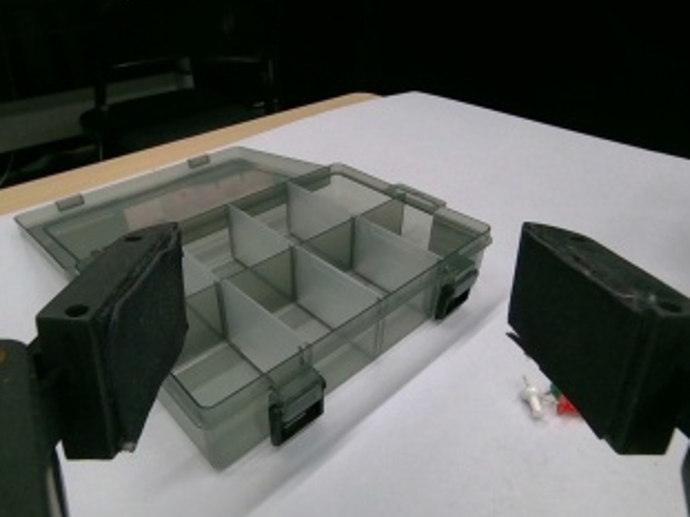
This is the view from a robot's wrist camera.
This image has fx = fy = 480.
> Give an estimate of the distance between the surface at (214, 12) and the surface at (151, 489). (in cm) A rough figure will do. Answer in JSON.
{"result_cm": 113}
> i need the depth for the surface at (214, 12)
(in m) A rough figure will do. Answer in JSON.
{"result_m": 1.08}
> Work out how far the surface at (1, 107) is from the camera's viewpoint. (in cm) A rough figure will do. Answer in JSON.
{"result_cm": 133}
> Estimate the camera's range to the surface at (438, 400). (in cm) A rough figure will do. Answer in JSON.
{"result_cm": 23}
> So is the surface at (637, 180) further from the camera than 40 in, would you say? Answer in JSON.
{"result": false}
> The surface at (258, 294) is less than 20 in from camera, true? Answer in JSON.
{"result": true}
